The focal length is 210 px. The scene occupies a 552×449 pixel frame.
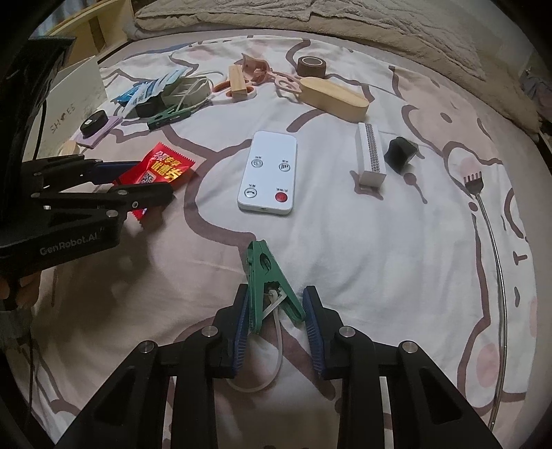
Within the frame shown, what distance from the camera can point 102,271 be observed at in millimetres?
125

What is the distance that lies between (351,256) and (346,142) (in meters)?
0.116

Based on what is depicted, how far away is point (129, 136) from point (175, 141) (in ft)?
0.270

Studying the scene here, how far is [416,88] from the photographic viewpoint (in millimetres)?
242

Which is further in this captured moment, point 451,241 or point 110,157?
point 110,157

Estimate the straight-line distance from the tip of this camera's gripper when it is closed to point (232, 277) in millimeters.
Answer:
32

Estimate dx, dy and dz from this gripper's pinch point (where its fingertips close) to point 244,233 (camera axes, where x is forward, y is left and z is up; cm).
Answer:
(1.3, 2.3, 3.9)

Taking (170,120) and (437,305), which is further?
(170,120)

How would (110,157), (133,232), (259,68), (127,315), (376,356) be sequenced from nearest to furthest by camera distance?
(376,356), (127,315), (133,232), (110,157), (259,68)

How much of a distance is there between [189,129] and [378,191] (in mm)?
193

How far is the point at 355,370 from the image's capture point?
0.054 metres

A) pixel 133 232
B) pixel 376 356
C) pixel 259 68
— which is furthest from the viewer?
pixel 259 68

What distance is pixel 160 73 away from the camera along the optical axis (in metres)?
0.263

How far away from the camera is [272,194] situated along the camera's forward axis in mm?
149

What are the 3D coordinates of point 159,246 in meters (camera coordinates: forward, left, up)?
(0.137, 0.084, -0.006)

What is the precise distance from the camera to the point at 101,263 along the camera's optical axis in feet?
0.419

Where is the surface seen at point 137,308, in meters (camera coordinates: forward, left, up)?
(0.118, 0.096, -0.049)

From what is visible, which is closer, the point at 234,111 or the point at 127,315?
the point at 127,315

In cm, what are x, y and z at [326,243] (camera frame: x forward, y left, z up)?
(14.1, -3.3, -0.4)

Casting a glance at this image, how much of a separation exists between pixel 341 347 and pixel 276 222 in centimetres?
9.6

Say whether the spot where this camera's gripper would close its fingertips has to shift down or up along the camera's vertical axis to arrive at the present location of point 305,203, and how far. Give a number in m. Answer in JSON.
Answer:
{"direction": "up", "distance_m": 0.061}

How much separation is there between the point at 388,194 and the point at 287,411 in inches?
7.03

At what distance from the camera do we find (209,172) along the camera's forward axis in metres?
0.164

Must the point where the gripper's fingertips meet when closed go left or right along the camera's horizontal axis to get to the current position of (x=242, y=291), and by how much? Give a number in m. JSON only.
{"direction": "left", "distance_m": 0.019}

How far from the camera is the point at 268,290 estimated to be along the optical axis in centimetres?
11.5

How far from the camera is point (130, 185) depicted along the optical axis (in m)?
0.115

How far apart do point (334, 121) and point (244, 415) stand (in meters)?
0.269
